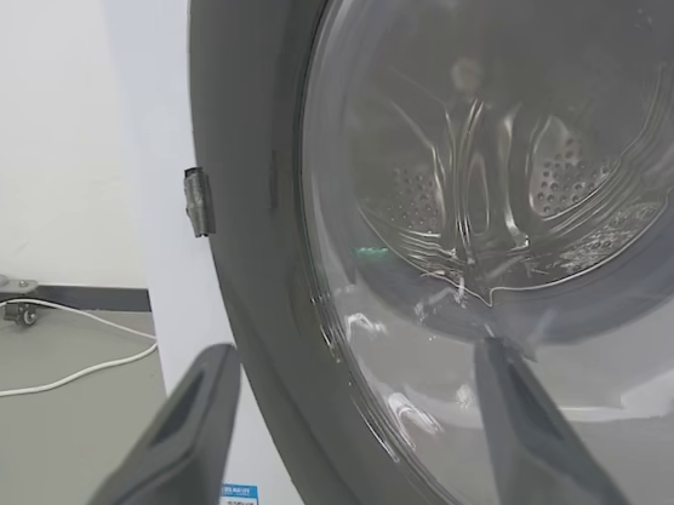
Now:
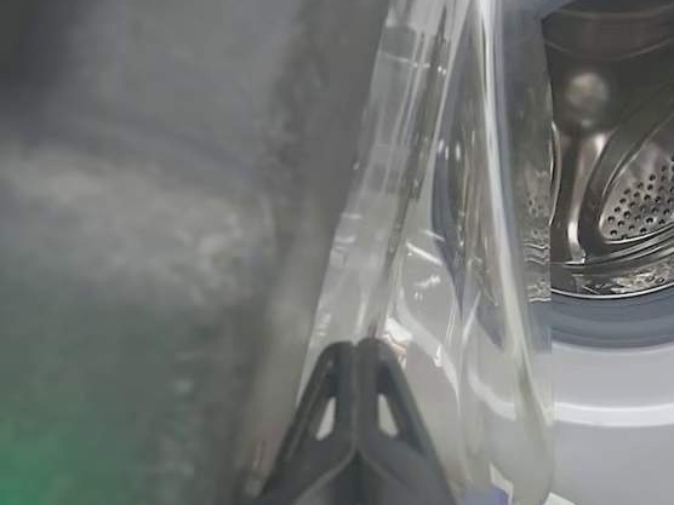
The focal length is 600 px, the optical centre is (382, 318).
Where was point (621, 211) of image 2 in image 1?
[547, 185]
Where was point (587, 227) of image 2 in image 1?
[520, 209]
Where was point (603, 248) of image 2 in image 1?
[541, 226]
